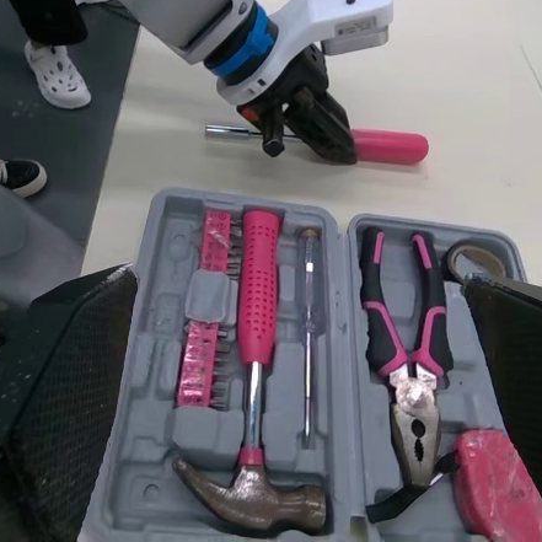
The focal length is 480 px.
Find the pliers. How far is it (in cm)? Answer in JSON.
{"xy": [412, 373], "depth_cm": 26.8}
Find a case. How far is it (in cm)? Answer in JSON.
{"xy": [141, 502], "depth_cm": 22.4}
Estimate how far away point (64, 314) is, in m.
0.07
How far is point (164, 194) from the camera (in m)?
0.31
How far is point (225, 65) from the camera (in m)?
0.30
